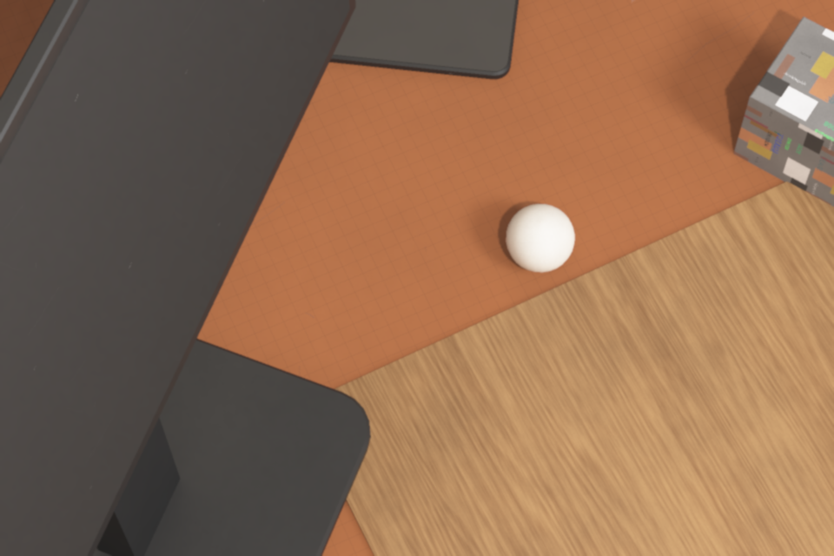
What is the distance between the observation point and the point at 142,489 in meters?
1.074

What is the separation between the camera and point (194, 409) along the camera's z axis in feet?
3.816

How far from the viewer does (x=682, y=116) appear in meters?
1.255

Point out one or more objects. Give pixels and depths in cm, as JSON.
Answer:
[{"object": "ball", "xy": [539, 238], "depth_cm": 117.9}]

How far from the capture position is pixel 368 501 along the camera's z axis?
3.772ft

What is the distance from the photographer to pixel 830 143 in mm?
1170

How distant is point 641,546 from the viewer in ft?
3.733

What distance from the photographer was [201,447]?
1.153 meters

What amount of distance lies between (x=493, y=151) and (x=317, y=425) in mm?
211

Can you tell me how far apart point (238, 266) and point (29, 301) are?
1.434 feet

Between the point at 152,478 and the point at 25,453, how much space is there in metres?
0.253

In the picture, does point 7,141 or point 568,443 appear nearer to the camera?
point 7,141

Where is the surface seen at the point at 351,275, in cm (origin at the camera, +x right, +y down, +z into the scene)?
(-3.9, -0.1, 121.2)

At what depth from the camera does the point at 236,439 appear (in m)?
1.155

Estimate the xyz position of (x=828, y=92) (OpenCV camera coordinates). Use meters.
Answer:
(0.239, -0.108, 1.179)

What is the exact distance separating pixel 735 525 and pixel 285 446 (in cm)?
25.7

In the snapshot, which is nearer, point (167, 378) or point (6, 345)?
point (6, 345)

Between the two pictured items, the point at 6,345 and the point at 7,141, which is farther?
the point at 6,345
